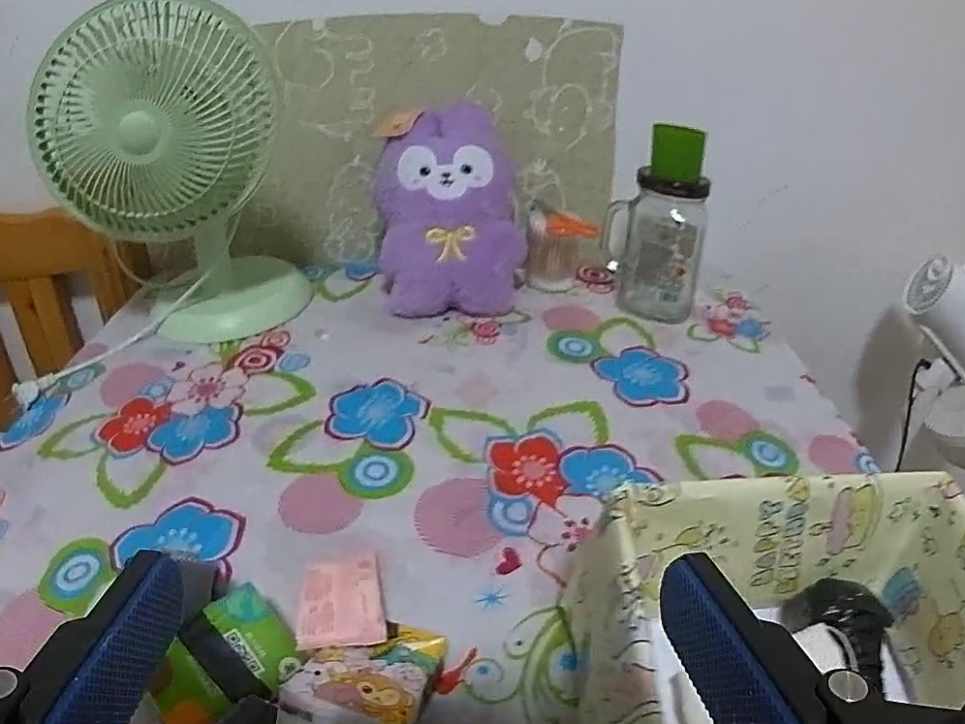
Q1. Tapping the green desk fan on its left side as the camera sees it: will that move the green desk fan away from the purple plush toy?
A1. No.

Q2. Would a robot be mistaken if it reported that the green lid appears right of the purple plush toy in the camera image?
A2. No.

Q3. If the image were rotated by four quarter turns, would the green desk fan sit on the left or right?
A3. Left.

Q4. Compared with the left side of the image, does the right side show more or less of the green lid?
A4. More.

